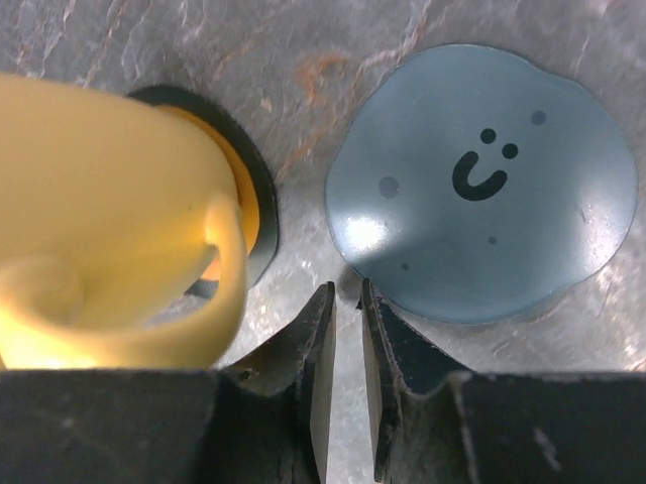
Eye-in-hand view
Can you tell me which is farther away, the yellow mug at (84, 209) or the blue-grey smiley coaster?
Answer:
The blue-grey smiley coaster
From this photo, how wide is the blue-grey smiley coaster?
Answer:
85 millimetres
